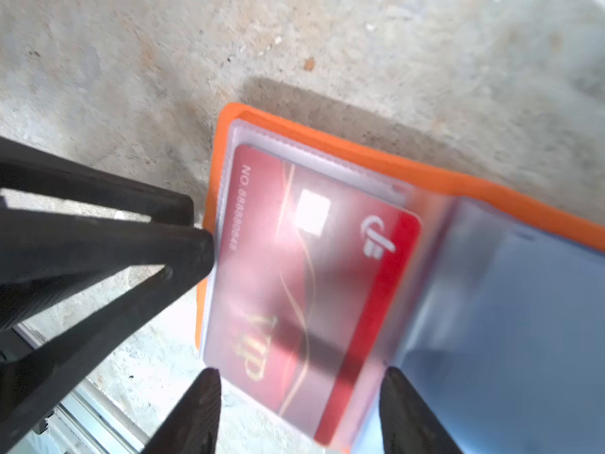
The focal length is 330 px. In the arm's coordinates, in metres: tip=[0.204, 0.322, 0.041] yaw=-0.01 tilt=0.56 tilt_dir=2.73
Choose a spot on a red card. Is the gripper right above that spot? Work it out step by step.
Red card: at (299, 269)
Going straight down, the gripper lands at: (313, 354)
Gap right in the image ~ -0.004 m
Gap up in the image ~ 0.027 m
Image right, in the arm's axes = (cos(yaw), sin(yaw)) = (cos(-0.01), sin(-0.01)) = (1.000, -0.010)
Image up, in the arm's axes = (-sin(yaw), cos(yaw)) = (0.010, 1.000)
Move = gap right * image right + gap up * image up = -0.004 * (1.000, -0.010) + 0.027 * (0.010, 1.000) = (-0.004, 0.027) m
Goal = tip + move = (0.204, 0.322) + (-0.004, 0.027) = (0.200, 0.349) m
Distance to move = sqrt((-0.004)**2 + 0.027**2) = 0.027 m
Lined up (within 0.02 m)? 0.027 >= 0.02, so no
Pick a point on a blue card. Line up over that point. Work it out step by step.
Blue card: at (580, 340)
Going straight down, the gripper lands at: (313, 354)
Gap right in the image ~ 0.065 m
Gap up in the image ~ 0.024 m
Image right, in the arm's axes = (cos(yaw), sin(yaw)) = (cos(-0.01), sin(-0.01)) = (1.000, -0.010)
Image up, in the arm's axes = (-sin(yaw), cos(yaw)) = (0.010, 1.000)
Move = gap right * image right + gap up * image up = 0.065 * (1.000, -0.010) + 0.024 * (0.010, 1.000) = (0.065, 0.023) m
Goal = tip + move = (0.204, 0.322) + (0.065, 0.023) = (0.269, 0.345) m
Distance to move = sqrt(0.065**2 + 0.023**2) = 0.069 m
Lined up before the move (within 0.02 m)? 0.069 >= 0.02, so no
